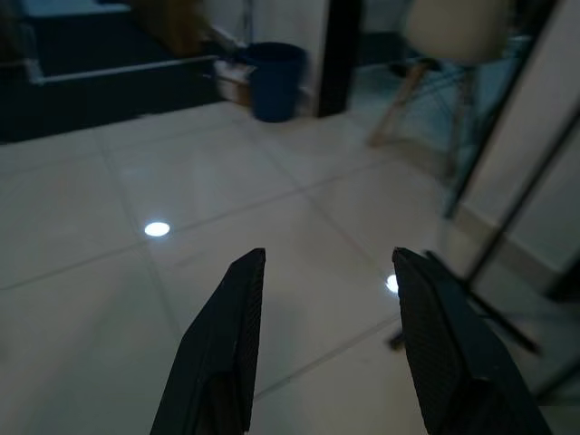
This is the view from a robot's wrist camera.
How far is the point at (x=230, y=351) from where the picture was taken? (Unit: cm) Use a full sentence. The z-distance from the camera to the point at (x=230, y=351) is 7 cm.
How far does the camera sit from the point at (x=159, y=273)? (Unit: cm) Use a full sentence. The range from the camera to the point at (x=159, y=273) is 103 cm.
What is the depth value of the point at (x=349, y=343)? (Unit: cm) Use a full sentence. The point at (x=349, y=343) is at a depth of 92 cm.
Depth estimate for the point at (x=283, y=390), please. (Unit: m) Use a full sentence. In camera coordinates, the point at (x=283, y=390) has a depth of 0.84 m.
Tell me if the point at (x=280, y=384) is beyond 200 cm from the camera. No
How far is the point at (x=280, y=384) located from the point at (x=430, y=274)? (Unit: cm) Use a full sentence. Measured point to point, the point at (x=280, y=384) and the point at (x=430, y=274) are 85 cm apart.
